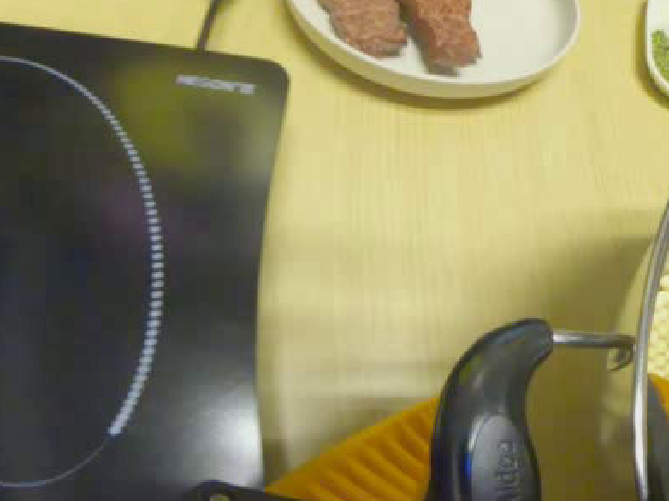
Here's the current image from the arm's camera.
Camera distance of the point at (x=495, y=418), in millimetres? 106 mm
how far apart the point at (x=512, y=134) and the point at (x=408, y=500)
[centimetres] 23.7 cm
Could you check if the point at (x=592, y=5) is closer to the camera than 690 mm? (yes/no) Yes
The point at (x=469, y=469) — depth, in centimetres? 10.1 cm
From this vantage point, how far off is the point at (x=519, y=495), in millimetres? 98 mm
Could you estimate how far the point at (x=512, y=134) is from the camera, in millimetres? 278 mm
